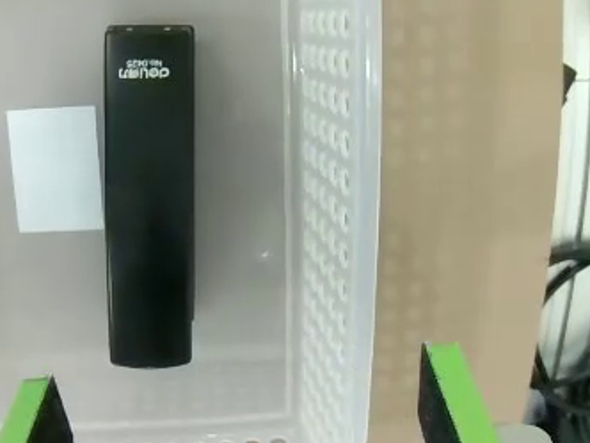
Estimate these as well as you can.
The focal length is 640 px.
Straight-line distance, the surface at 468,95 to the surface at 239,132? 3.8 inches
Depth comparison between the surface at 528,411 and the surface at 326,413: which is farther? the surface at 528,411
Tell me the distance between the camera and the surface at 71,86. 9.0 inches
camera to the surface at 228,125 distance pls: 9.7 inches
